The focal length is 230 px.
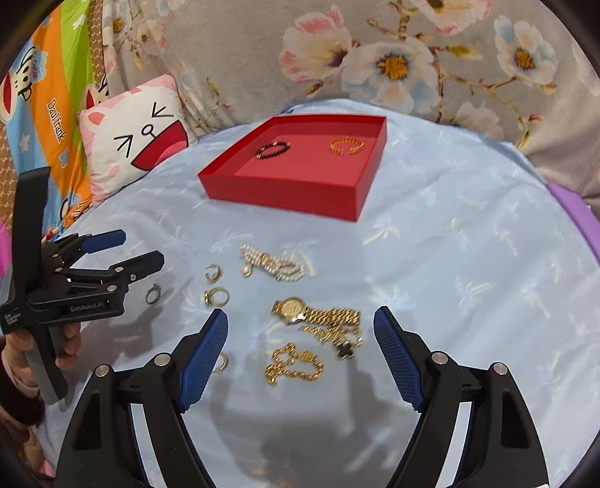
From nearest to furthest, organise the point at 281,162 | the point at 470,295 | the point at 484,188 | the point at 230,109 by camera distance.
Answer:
the point at 470,295
the point at 484,188
the point at 281,162
the point at 230,109

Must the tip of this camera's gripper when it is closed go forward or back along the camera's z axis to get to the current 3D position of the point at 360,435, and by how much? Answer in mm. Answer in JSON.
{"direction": "back", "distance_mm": 19}

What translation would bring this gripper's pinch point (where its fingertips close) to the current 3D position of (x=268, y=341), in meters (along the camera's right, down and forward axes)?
(-0.026, 0.032, 0.040)

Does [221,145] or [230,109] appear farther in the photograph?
[230,109]

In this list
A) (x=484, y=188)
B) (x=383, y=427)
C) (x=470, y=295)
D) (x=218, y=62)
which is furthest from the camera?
(x=218, y=62)

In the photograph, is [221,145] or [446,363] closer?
[446,363]

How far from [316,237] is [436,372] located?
196 millimetres

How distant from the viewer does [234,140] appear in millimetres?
500

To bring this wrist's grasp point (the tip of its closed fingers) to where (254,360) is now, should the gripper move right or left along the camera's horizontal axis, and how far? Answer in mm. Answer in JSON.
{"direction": "left", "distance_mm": 36}

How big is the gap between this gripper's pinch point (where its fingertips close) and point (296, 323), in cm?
5.3

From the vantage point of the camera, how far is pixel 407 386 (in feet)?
0.226

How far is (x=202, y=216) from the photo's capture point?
1.020 feet

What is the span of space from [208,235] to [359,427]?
260 millimetres

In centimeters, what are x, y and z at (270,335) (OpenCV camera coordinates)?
(-2.4, 6.5, 17.4)

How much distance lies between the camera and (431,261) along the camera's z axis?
0.201m

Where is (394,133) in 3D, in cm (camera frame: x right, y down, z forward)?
(18.3, -23.4, 38.6)

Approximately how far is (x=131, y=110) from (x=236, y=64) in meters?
0.332

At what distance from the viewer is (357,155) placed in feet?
1.162

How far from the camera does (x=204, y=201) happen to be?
1.125ft

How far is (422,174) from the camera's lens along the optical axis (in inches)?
12.10

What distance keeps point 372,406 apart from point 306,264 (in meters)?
0.140

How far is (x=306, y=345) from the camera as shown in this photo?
16.4 cm

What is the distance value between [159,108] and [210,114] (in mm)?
169

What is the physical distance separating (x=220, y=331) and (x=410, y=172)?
34.0 cm

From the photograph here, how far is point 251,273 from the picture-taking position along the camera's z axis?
222mm

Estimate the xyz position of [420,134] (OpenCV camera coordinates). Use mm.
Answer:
(233, -230, 367)

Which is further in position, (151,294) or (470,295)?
(151,294)
